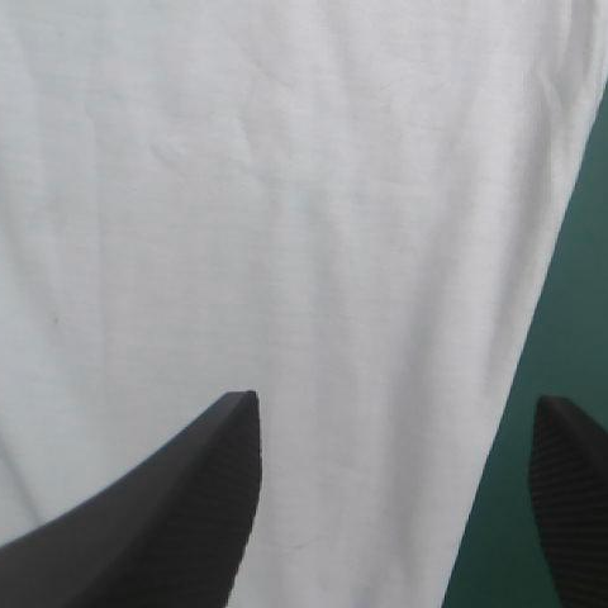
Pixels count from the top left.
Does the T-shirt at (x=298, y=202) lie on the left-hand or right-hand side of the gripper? left
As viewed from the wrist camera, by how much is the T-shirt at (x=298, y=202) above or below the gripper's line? up: 2.4 centimeters
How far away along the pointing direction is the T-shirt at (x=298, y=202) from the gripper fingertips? 9.3 centimeters
